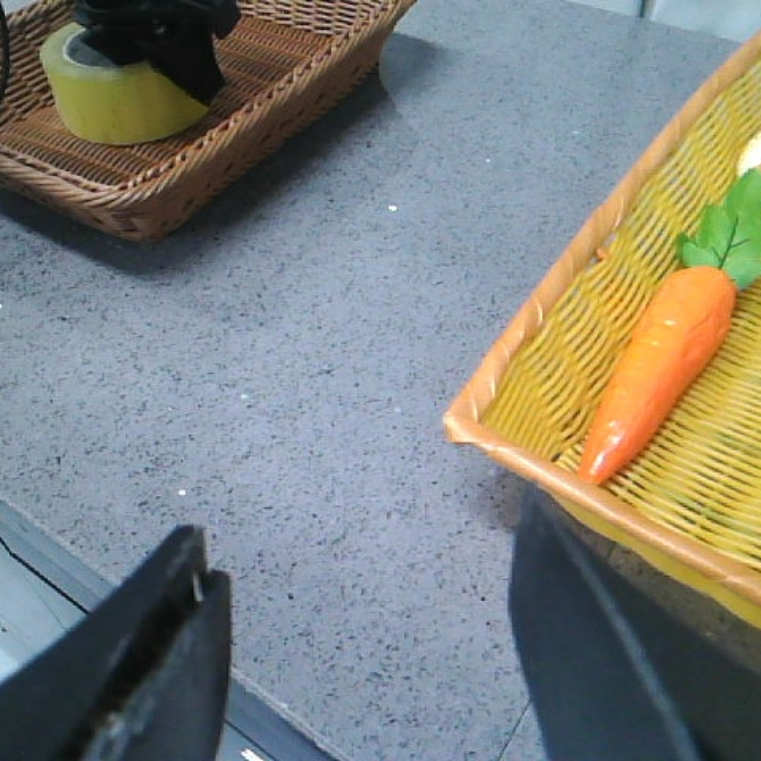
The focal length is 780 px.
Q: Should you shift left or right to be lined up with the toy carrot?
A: right
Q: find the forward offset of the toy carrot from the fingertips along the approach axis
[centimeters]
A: ~25.8 cm
